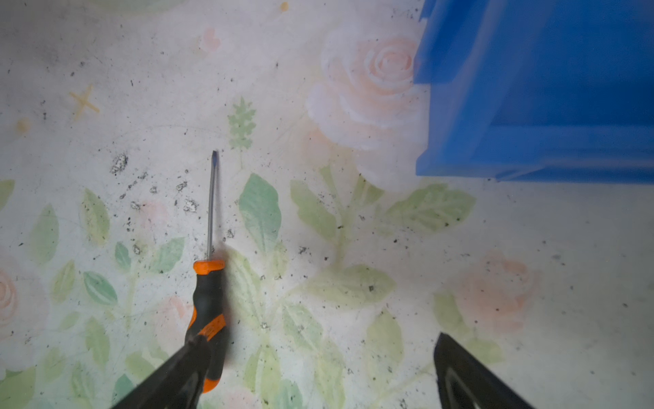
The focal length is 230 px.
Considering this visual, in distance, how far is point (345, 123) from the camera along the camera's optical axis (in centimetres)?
15.5

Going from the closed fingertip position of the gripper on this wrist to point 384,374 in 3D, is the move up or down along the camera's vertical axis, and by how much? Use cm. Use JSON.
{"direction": "down", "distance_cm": 4.7}

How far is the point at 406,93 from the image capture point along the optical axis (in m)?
0.149

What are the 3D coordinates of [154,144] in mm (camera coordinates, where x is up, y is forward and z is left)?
(51, 176, 128)

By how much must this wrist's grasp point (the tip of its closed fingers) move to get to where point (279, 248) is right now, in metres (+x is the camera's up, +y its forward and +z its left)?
(0.028, 0.067, 0.028)

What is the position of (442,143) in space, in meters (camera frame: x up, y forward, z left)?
(0.026, 0.089, -0.047)

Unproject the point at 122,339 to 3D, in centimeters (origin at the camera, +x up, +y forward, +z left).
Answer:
(-9.1, 17.9, 15.6)

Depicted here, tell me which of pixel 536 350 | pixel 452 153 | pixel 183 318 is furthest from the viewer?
pixel 183 318

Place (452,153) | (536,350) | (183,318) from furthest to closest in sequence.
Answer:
(183,318)
(536,350)
(452,153)

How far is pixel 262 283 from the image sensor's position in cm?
16.3

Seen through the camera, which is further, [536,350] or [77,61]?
[77,61]

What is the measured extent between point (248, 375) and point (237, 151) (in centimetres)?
15.1

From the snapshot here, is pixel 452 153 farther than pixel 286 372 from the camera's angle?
No

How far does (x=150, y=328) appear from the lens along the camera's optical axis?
0.176m

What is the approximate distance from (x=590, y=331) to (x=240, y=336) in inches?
8.63

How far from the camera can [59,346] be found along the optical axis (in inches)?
7.39

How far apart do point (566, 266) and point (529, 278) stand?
0.069 ft

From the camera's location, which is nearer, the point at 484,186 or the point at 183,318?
the point at 484,186

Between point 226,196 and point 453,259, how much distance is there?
0.160 meters

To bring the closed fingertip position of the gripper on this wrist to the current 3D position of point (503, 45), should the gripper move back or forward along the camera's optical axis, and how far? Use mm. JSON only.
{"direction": "back", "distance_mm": 35}

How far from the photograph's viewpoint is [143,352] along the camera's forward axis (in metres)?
0.177

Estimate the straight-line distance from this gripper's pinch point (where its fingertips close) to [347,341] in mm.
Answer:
69

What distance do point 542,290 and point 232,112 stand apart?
0.229 meters

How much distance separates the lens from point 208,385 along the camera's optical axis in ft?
0.479

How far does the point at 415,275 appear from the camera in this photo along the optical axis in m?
0.148

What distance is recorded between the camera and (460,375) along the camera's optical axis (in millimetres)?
74

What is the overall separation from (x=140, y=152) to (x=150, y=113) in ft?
0.096
